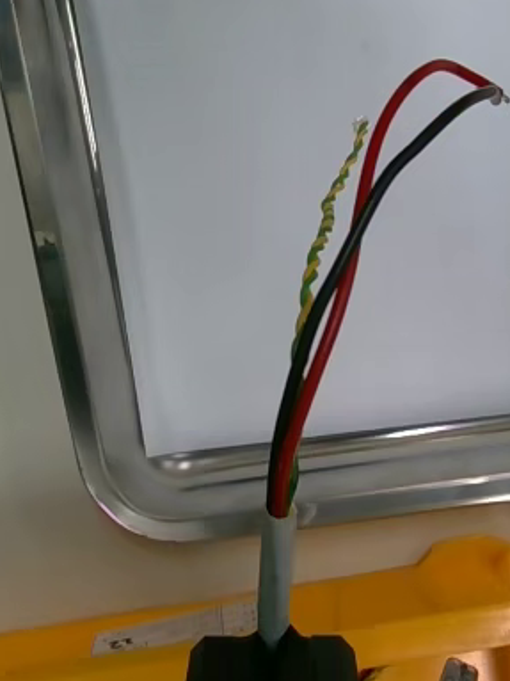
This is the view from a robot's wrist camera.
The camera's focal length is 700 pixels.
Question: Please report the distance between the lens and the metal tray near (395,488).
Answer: 10.9 inches

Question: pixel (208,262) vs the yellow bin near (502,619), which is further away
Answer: Pixel (208,262)

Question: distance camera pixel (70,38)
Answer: 10.8 inches

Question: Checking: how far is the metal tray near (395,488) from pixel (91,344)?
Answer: 5.2 inches

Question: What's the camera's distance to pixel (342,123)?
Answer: 10.9 inches

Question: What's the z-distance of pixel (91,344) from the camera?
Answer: 10.9 inches

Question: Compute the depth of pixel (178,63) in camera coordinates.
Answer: 10.9 inches

